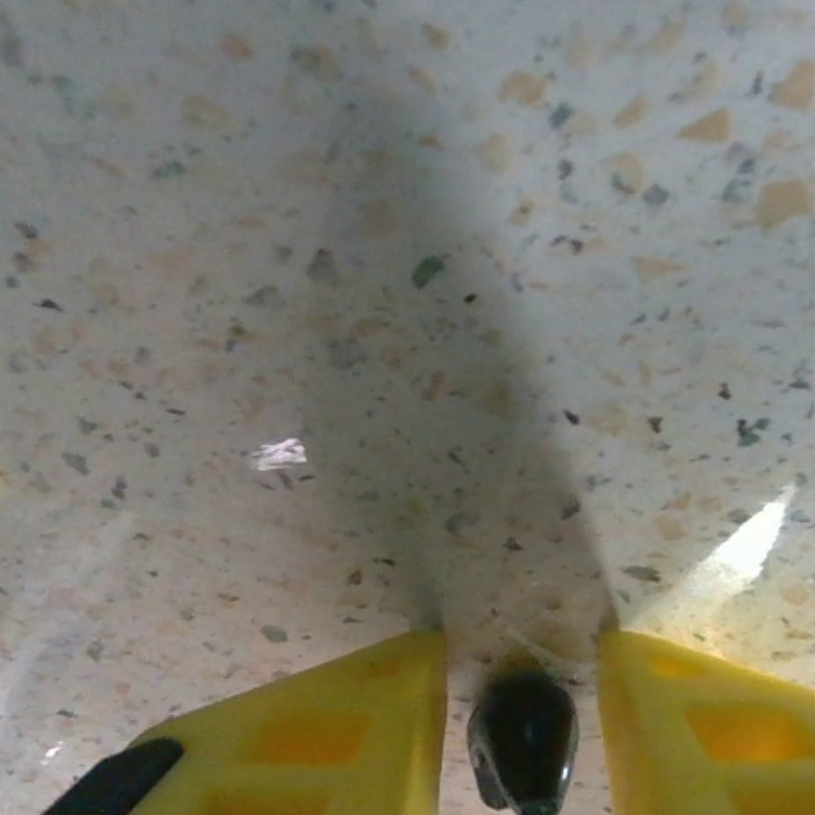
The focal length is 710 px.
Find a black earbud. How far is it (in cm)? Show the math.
Position in the image: (523, 742)
Edge pixels: (468, 722), (572, 756)
Apparent size = sqrt((572 - 468)^2 + (756 - 722)^2) = 109 px
Physical size: about 1.5 cm
Depth = focal length * physical size / apparent size = 710 * 1.5 / 109 = 9.8 cm
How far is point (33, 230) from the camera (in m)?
0.06
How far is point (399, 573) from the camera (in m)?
0.09
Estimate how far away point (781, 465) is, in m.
0.07
